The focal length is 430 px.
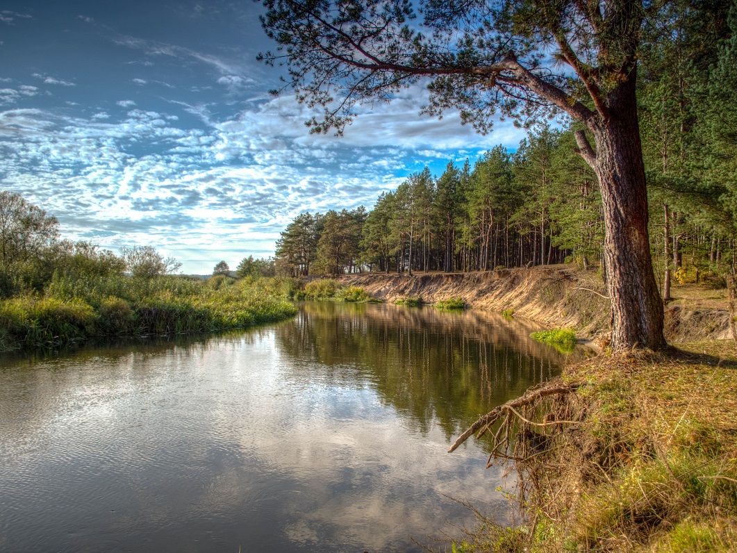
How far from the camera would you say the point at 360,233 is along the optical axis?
70968mm

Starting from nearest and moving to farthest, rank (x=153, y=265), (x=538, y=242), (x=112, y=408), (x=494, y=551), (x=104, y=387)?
(x=494, y=551)
(x=112, y=408)
(x=104, y=387)
(x=153, y=265)
(x=538, y=242)

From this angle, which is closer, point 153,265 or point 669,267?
point 669,267

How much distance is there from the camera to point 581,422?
4676 mm

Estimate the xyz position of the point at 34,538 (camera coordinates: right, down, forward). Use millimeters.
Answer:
(-3637, 2860, 4816)

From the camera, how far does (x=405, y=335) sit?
21.7 meters

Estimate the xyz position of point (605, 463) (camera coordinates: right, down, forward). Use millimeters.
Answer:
(2418, 1902, 4295)

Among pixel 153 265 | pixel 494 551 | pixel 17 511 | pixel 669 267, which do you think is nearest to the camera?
pixel 494 551

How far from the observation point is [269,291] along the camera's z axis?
153 feet

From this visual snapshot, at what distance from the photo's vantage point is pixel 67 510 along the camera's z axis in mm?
5388

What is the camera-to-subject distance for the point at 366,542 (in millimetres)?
4785

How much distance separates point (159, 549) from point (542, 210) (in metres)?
36.7

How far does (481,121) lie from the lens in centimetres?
880

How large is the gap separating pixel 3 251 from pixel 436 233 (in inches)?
1730

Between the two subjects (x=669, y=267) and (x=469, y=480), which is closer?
(x=469, y=480)

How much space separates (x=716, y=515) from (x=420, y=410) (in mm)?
6997

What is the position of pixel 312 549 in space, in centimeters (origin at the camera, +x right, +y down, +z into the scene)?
(-60, 295, 467)

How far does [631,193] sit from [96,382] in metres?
12.6

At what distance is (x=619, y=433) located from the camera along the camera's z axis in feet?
14.4

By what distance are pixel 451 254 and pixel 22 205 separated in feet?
151

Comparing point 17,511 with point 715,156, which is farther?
point 715,156

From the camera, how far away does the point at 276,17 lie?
674 cm

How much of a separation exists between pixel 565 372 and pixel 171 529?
554cm
